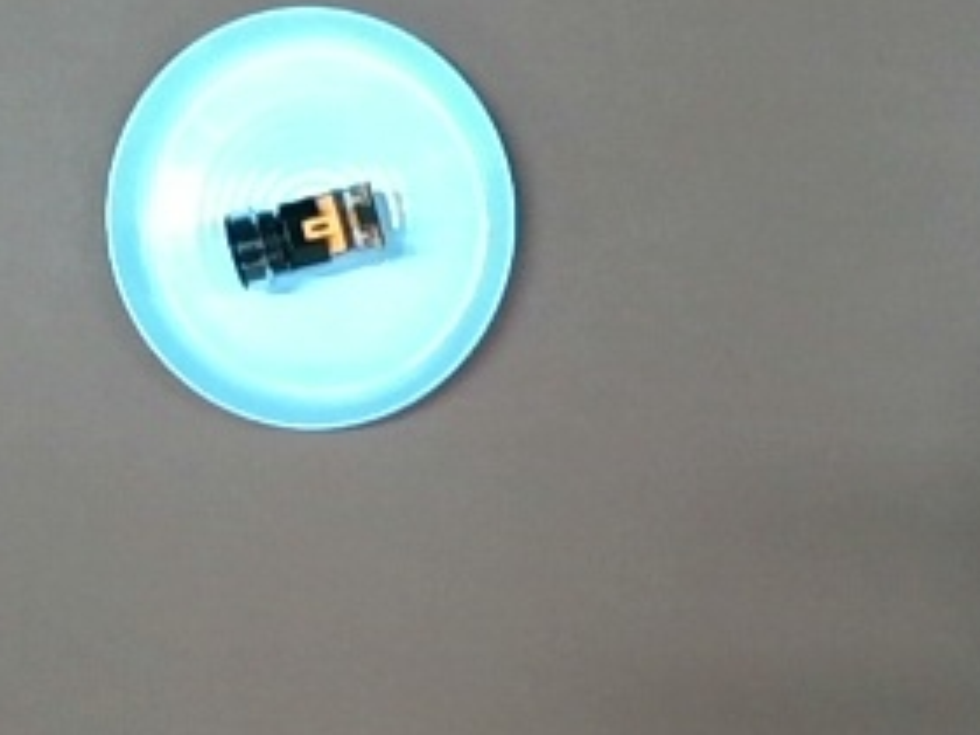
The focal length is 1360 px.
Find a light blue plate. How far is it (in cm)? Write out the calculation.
Location: (288, 106)
Edge pixels: (309, 8), (309, 428)
Span in pixels = 428 - 8 = 420 px
Real span ≈ 18.5 cm
Distance = focal length * real span / span in pixels = 1360 * 18.5 / 420 = 59.9 cm
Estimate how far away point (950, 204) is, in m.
0.61
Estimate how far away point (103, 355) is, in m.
0.64
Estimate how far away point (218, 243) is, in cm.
62.2
